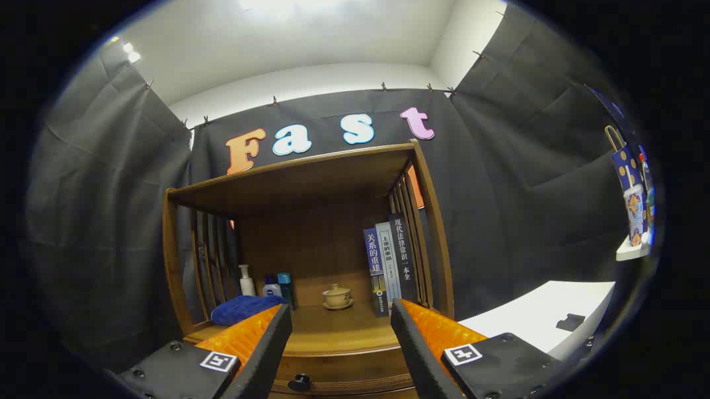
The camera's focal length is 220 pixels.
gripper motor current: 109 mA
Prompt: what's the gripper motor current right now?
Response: The gripper motor current is 109 mA.

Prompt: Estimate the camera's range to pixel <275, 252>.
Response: 71.3 cm.

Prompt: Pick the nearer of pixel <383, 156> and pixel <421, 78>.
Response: Pixel <383, 156>.

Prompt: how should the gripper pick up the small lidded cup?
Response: Grip it gently around the body and keep it level so the lid doesn't slide off.

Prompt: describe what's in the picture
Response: A fisheye view past two orange-padded gripper fingers shows a wooden shelf unit holding bottles, a blue cloth, a lidded cup and books, with colorful letters spelling "Fast" on the dark backdrop above.

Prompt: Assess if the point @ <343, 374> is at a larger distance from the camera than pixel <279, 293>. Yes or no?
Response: No.

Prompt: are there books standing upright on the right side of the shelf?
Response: Yes, a few books are standing upright there.

